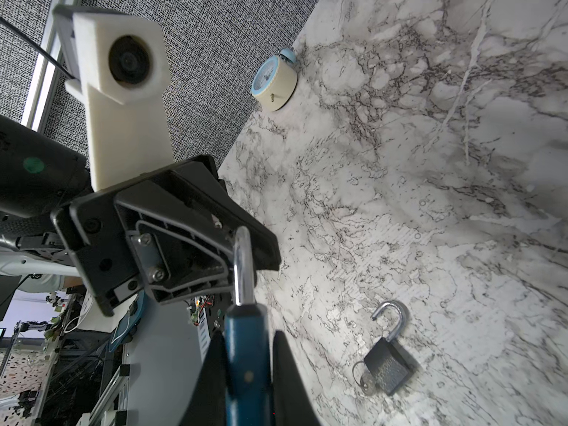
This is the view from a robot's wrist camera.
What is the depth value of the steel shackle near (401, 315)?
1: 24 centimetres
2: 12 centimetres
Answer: 1
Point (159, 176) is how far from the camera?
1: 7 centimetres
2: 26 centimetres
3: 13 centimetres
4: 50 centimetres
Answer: 3
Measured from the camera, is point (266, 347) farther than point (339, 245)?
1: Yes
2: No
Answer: 2
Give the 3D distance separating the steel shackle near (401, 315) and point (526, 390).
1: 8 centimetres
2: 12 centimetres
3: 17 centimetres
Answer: 1
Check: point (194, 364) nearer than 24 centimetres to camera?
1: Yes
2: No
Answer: 2
